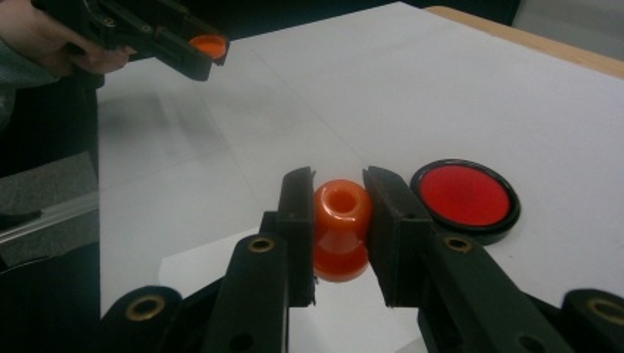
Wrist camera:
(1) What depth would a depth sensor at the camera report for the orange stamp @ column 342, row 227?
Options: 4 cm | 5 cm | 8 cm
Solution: 8 cm
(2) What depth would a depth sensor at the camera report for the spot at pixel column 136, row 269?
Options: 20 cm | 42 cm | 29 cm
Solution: 20 cm
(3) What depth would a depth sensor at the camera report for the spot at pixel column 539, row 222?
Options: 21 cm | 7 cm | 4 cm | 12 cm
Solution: 21 cm
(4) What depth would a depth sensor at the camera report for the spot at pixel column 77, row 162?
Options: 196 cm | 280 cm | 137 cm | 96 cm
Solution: 137 cm
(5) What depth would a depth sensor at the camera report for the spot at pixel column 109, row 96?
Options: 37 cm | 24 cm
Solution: 37 cm
